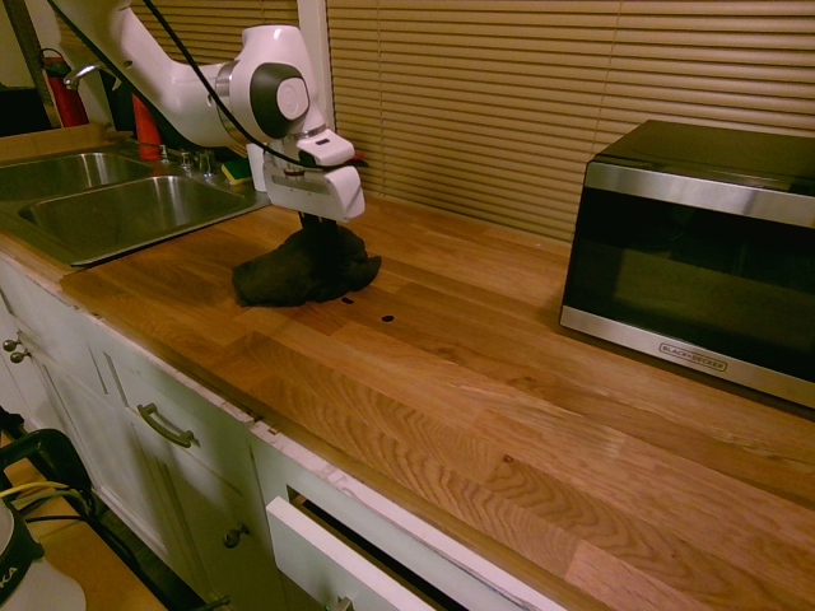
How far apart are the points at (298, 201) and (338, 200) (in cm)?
10.6
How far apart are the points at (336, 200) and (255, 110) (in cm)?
16.4
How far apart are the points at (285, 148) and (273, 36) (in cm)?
13.4
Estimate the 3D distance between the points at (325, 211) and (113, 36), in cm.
31.6
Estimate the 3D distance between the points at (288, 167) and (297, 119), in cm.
10.0
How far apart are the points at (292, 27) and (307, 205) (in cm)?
23.4
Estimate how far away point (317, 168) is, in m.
0.669
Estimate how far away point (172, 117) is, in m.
0.601
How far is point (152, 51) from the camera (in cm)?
55.8
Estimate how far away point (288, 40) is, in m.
0.627
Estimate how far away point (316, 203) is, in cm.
73.4
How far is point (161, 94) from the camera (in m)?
0.583
